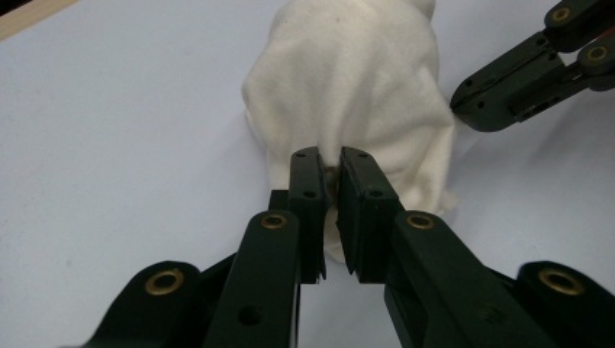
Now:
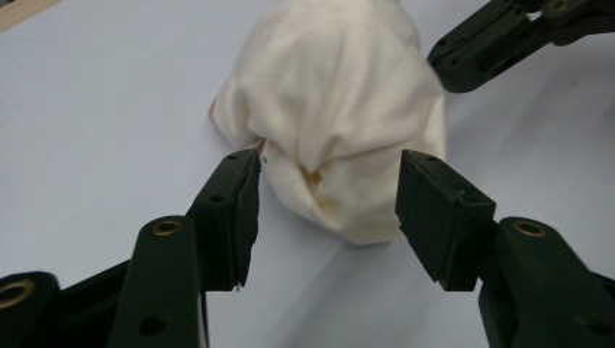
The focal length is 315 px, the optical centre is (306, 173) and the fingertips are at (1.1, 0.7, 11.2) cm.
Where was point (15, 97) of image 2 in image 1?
[49, 88]
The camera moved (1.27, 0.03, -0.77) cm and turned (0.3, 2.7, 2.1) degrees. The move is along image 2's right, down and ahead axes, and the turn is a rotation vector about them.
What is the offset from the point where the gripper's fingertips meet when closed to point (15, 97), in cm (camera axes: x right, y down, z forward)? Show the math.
Match in image 1: (49, 88)
Lens distortion: small
With the camera's turn undone = (49, 88) rotated by (-0.3, -2.7, -2.1) degrees = (21, 96)
Parallax in x = 21 - 15 = 6 px, too small to triangulate
Depth by eye ≈ 22.0 cm
Right of the camera ≈ -20.5 cm
Down from the camera ≈ -5.3 cm
Offset = (right, down, depth) - fingertips = (-20.5, -5.3, 22.0) - (1.1, 0.7, 11.2) = (-21.6, -6.0, 10.8) cm
If I closed now, would that point be between the fingertips? no
